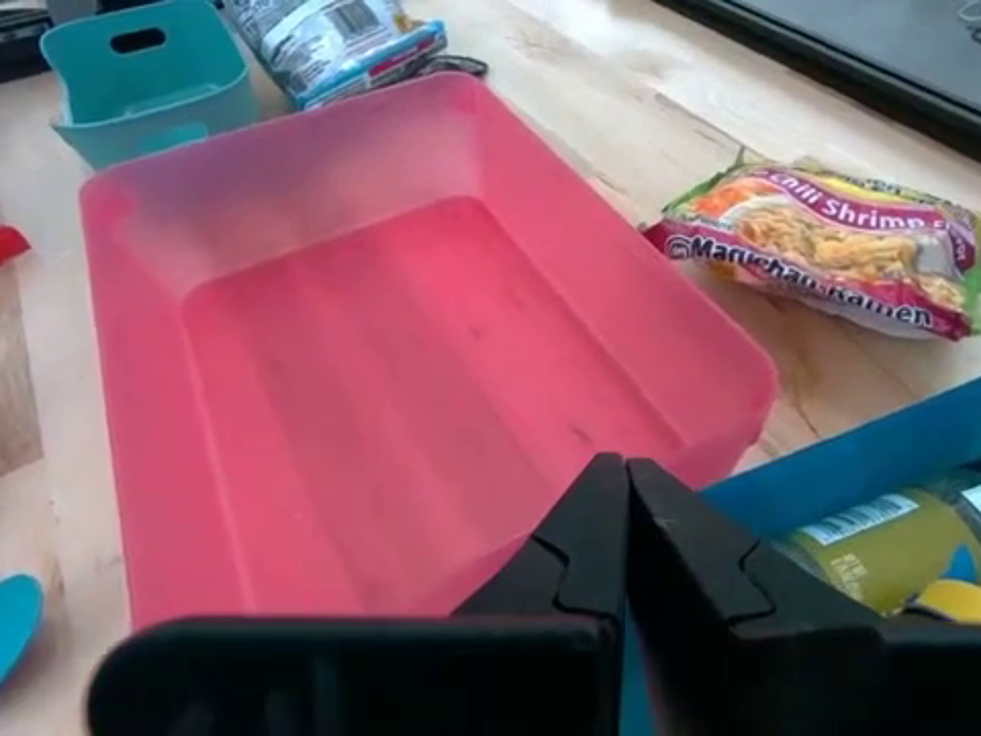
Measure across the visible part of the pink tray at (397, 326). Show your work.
Actual span ≈ 18.7 cm
Edges: (111, 434), (681, 276)
Span in pixels = √((681 − 111)² + (434 − 276)²) = 591 px
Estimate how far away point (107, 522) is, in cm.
25.5
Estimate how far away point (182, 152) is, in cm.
30.3
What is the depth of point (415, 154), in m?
0.357
